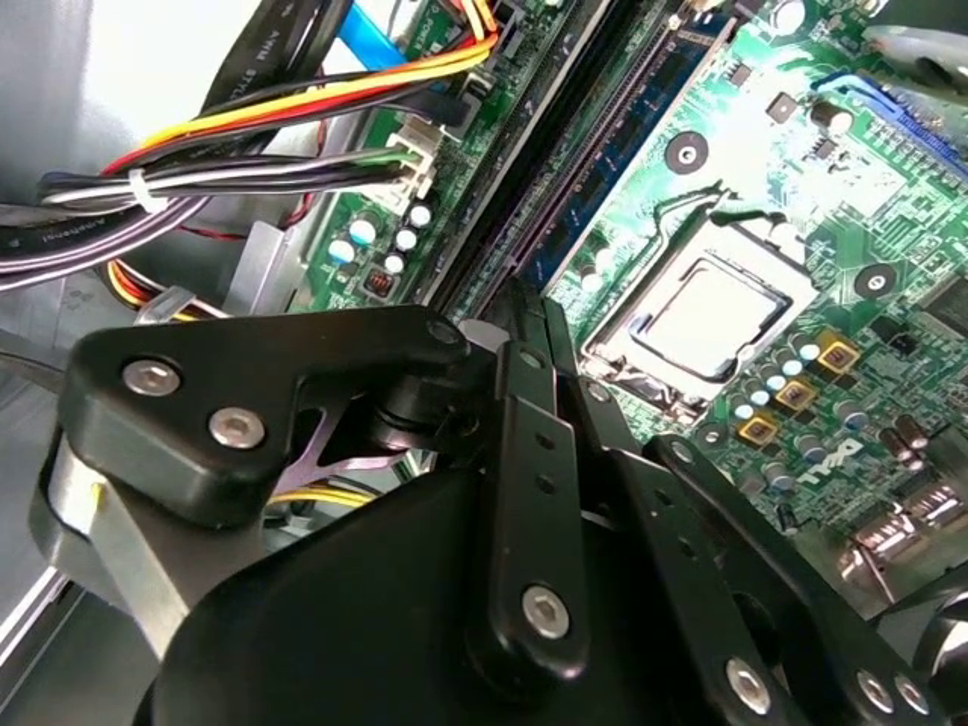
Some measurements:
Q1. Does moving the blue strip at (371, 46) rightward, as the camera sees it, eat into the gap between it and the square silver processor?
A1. Yes

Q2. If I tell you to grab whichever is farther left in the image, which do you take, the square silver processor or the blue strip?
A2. The blue strip

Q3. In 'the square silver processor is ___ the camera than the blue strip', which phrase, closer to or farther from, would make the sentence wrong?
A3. Closer to

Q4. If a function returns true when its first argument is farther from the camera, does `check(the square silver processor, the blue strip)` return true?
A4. Yes

